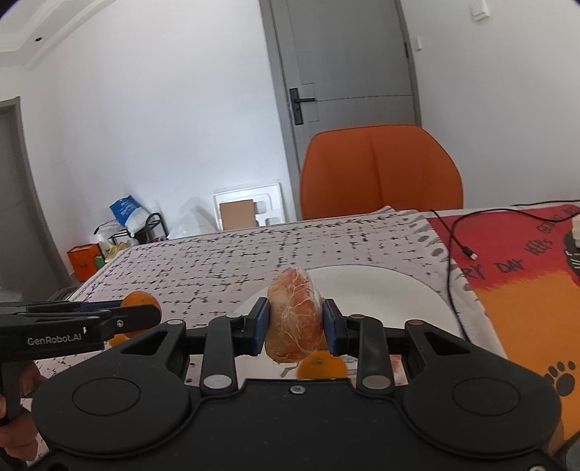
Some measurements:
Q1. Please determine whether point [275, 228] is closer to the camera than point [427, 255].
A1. no

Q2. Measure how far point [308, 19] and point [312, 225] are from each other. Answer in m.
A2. The straight-line distance between point [308, 19] and point [312, 225] is 1.533 m.

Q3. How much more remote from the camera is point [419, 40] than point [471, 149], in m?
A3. The offset in depth of point [419, 40] relative to point [471, 149] is 0.156 m.

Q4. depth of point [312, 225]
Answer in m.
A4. Along the camera's viewing axis, point [312, 225] is 0.516 m out.

